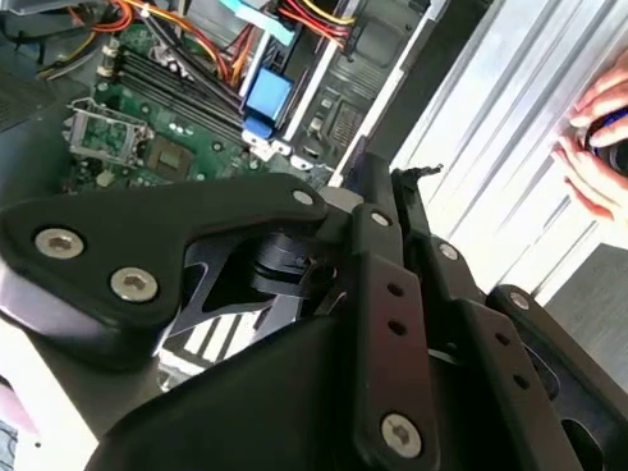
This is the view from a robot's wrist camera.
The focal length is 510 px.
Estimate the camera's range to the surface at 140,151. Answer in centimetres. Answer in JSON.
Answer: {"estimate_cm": 51.7}
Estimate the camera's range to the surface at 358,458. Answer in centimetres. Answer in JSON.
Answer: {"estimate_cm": 6.0}
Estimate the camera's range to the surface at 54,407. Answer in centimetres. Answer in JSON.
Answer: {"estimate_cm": 6.9}
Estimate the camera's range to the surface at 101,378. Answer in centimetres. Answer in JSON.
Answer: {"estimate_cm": 7.1}
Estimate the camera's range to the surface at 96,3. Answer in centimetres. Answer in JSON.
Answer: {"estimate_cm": 42.9}
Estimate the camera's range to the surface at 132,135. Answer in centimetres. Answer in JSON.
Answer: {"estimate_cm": 50.4}
